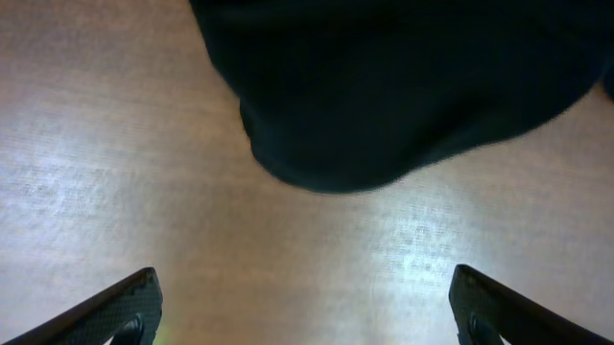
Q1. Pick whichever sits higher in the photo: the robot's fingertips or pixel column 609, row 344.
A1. the robot's fingertips

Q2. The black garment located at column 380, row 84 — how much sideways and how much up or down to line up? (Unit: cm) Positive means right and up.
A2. (3.0, 4.9)

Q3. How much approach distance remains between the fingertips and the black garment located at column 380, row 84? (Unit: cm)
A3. 5.8

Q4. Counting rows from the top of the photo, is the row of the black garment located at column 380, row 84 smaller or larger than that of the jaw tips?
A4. smaller

